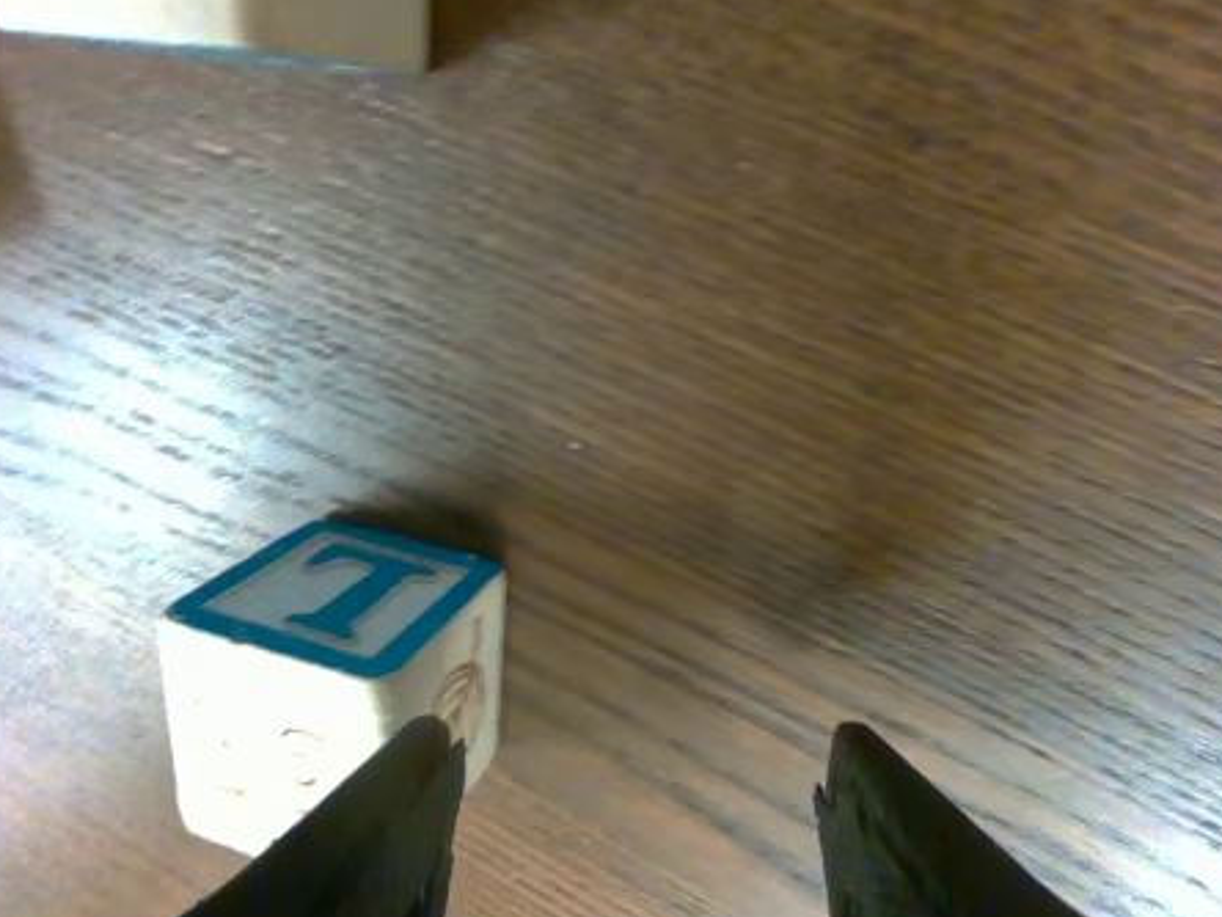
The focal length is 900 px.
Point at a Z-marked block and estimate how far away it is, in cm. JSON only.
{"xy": [334, 643], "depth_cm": 9.8}
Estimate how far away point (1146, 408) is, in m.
0.09
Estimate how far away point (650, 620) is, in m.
0.11
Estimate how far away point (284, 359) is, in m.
0.12
